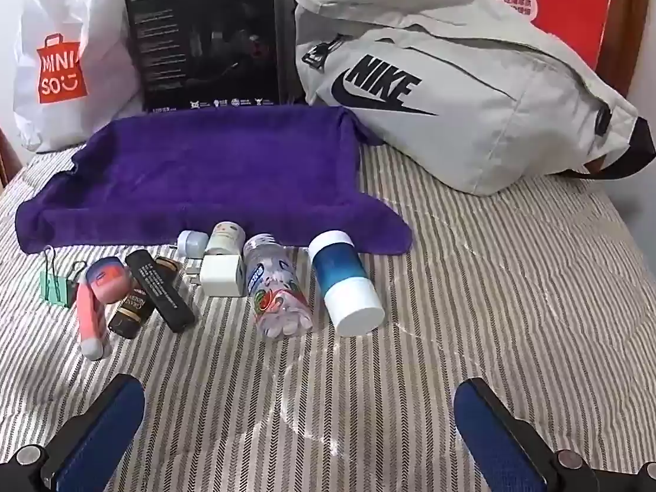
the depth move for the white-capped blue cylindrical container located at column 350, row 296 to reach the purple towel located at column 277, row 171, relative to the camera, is farther
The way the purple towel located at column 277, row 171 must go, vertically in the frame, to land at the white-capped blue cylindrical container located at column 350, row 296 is down.
